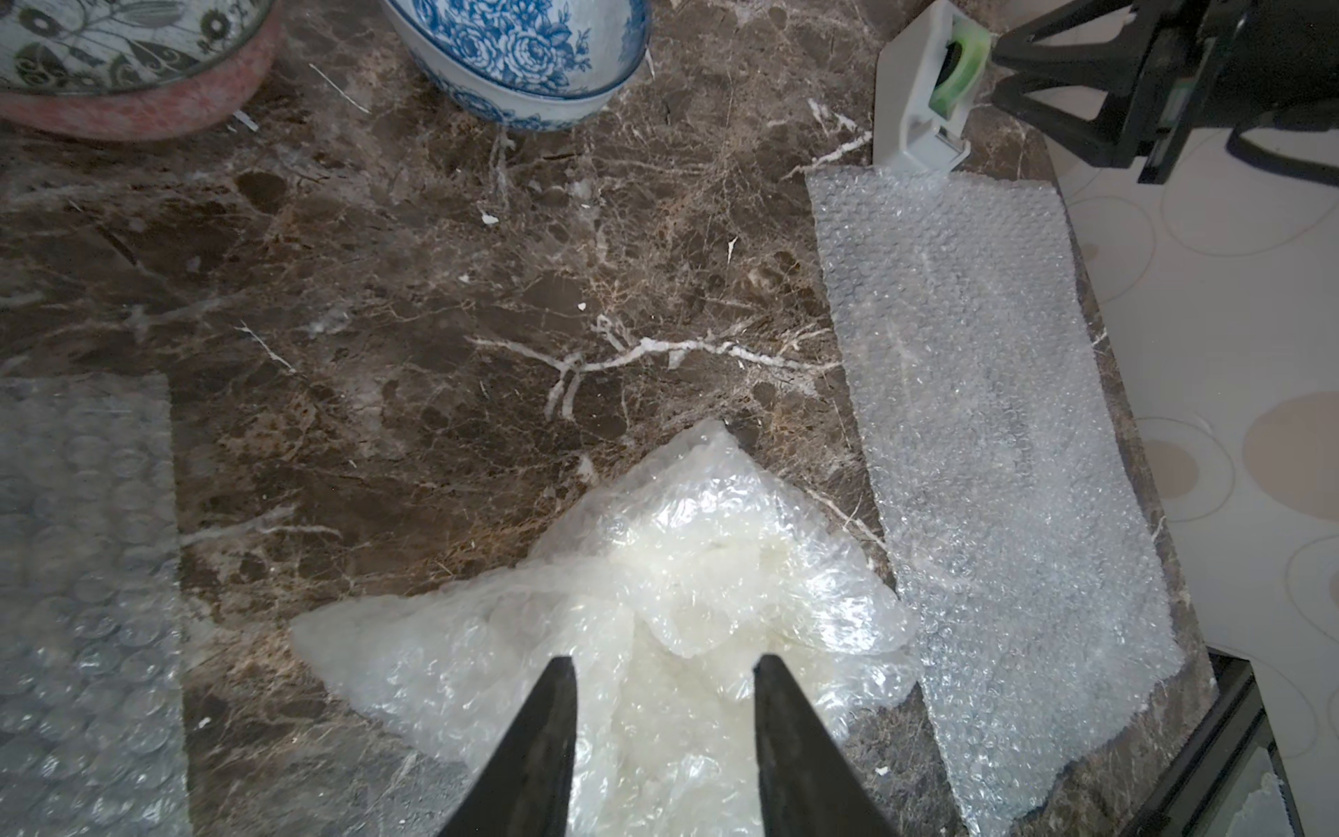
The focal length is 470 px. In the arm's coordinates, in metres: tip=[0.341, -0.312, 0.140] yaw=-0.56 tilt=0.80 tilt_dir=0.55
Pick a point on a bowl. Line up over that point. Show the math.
Bowl: at (532, 62)
Spot straight below the gripper: (593, 636)
Offset right in the image ≈ -0.023 m
Offset up in the image ≈ 0.244 m
Image right, in the arm's axes = (cos(yaw), sin(yaw)) = (cos(-0.56), sin(-0.56)) = (0.847, -0.531)
Image up, in the arm's axes = (-sin(yaw), cos(yaw)) = (0.531, 0.847)
Move = offset right × image right + offset up × image up = -0.023 × (0.847, -0.531) + 0.244 × (0.531, 0.847) = (0.110, 0.219) m
Target = tip + move = (0.341, -0.312) + (0.110, 0.219) = (0.451, -0.093) m
Length of the move = √(0.110² + 0.219²) = 0.245 m
Lined up already (within 0.02 m)? 0.245 ≥ 0.02, so no
